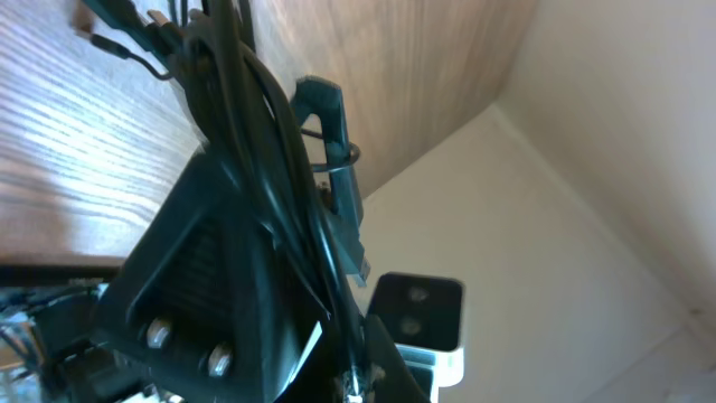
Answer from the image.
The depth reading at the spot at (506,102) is 860 mm.
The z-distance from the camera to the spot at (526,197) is 861 mm.
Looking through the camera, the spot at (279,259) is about 101 mm away.
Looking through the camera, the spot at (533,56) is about 678 mm away.
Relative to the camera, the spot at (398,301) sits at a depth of 169 mm.
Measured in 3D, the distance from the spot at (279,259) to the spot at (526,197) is 869 mm.
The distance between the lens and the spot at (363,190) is 849 mm.
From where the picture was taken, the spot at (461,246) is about 865 mm away.
